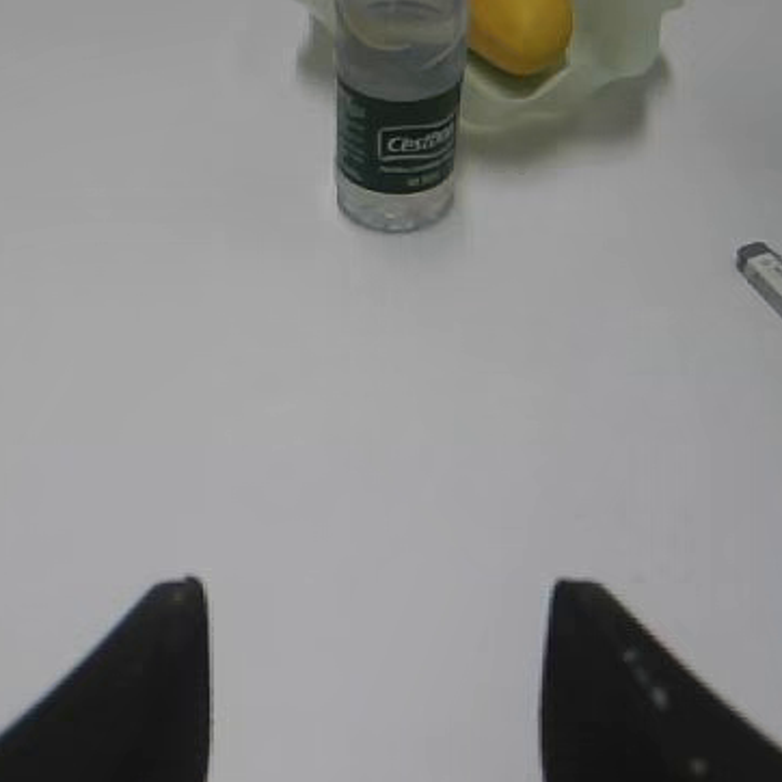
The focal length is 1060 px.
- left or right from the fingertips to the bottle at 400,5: right
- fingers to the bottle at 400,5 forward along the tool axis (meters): 0.366
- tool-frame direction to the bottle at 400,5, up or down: up
